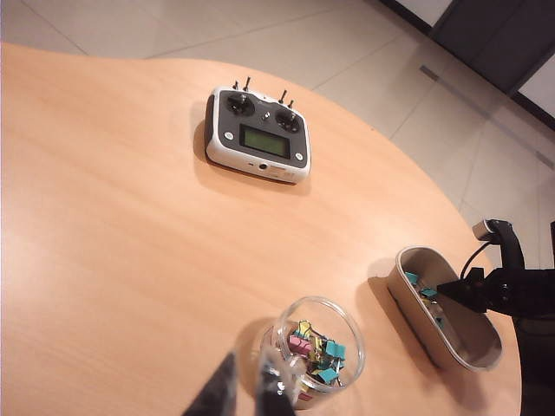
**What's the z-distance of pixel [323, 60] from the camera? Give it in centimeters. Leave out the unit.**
290.8

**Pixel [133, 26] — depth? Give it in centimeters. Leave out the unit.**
211.0

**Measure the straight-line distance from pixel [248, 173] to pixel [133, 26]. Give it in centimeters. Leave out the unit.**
190.5

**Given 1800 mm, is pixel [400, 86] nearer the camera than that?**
nope

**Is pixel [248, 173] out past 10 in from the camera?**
yep

